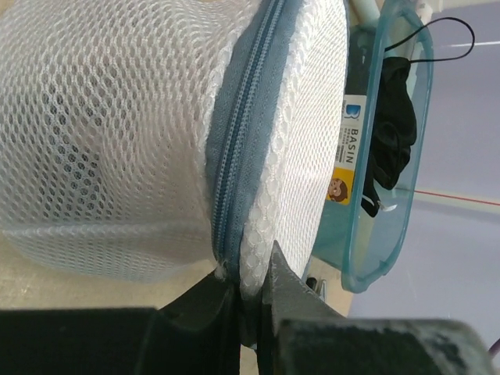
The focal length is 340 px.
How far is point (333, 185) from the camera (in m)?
0.396
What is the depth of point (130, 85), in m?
0.105
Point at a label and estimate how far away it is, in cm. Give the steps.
Position in the image: (340, 187)
Edge pixels: (338, 203), (357, 95)
Size in the image = √((357 − 338)² + (203 − 95)²) = 110 px
Real size ≈ 12.3 cm
Distance from the camera = focal length × real size ÷ size in the image = 340 × 12.3 ÷ 110 = 38.0 cm
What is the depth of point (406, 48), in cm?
46.8
